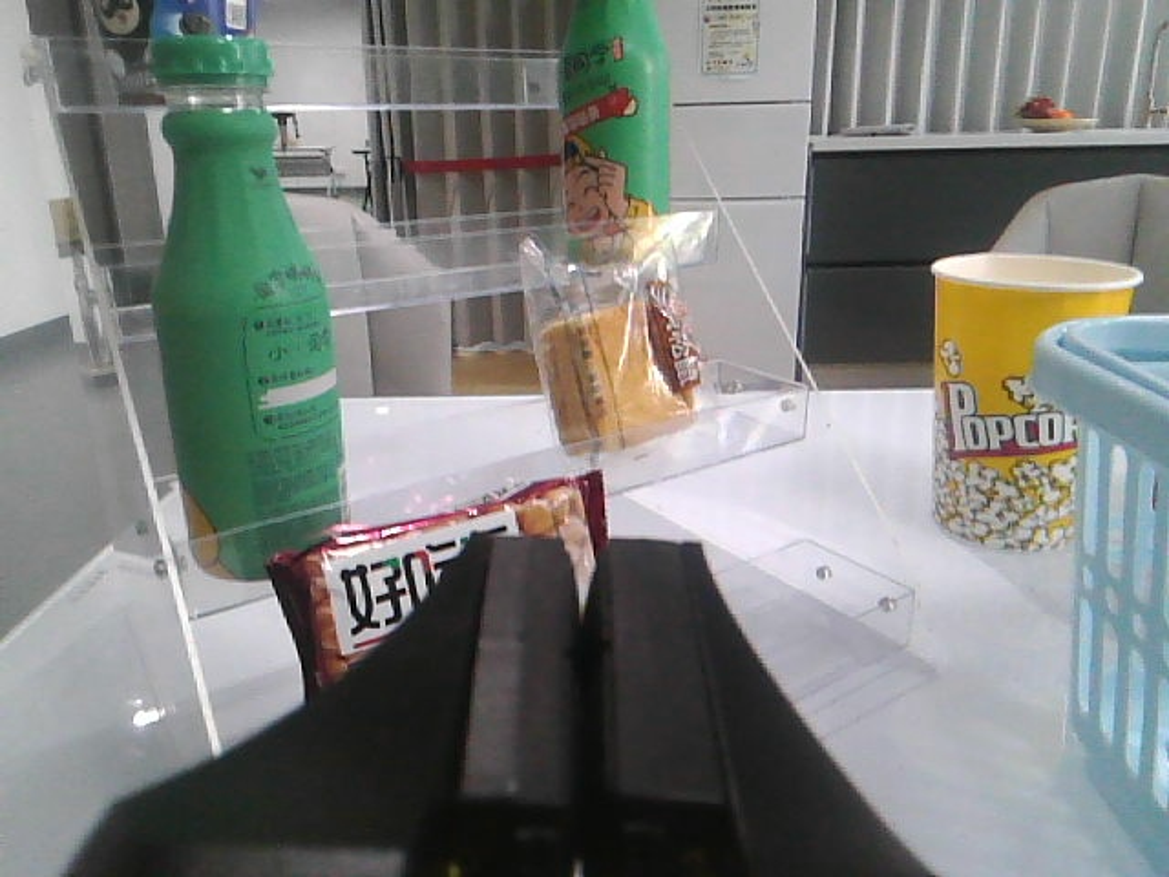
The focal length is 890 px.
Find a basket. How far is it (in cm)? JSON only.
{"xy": [1102, 369], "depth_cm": 31.9}
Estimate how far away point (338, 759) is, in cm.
6.9
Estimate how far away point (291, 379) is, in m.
0.346
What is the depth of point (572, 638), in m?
0.094
